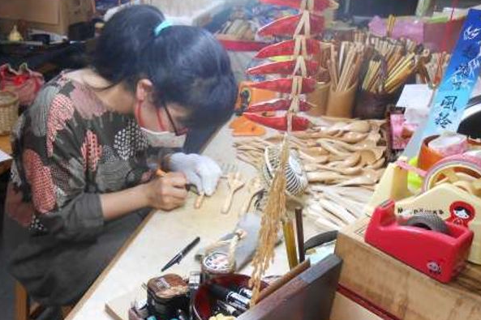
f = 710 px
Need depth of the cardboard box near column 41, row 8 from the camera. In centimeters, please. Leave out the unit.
245
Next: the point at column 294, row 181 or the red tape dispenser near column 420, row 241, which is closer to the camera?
red tape dispenser near column 420, row 241
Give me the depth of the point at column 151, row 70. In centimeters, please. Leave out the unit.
138
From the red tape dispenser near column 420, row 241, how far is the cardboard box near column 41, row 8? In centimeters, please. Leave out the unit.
181
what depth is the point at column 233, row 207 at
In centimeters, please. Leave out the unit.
145
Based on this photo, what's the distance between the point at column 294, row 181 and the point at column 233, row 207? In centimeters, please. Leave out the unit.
13
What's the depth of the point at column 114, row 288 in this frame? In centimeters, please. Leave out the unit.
123
